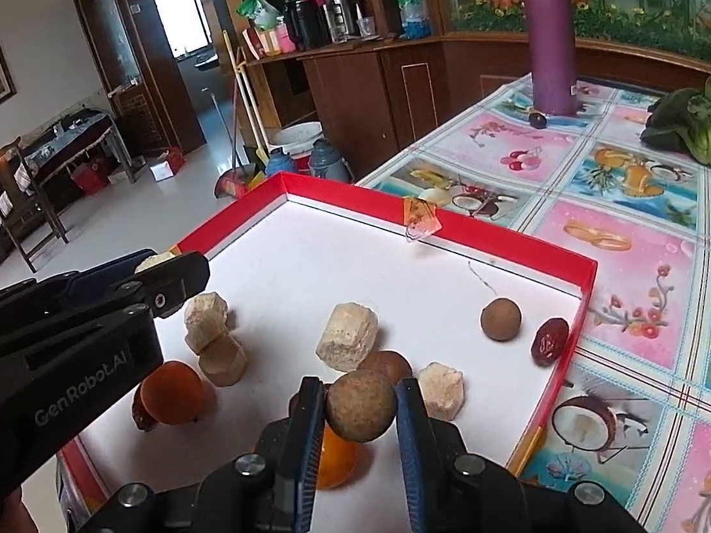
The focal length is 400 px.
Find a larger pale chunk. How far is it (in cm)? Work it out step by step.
Position in the image: (347, 337)
Opposite edges: (335, 370), (364, 305)
Size in pixels = sqrt((364 - 335)**2 + (370 - 305)**2) = 71 px
Actual size ~ 3.6 cm
Distance from the camera = focal length * actual size / size in pixels = 400 * 3.6 / 71 = 20.3 cm
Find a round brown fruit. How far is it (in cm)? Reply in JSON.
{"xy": [361, 406], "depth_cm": 11.0}
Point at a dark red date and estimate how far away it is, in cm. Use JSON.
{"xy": [139, 410], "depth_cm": 18.7}
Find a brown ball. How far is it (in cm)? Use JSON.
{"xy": [500, 319], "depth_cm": 19.3}
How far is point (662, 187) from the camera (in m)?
0.279
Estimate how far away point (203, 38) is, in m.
4.279
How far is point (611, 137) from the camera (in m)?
0.365
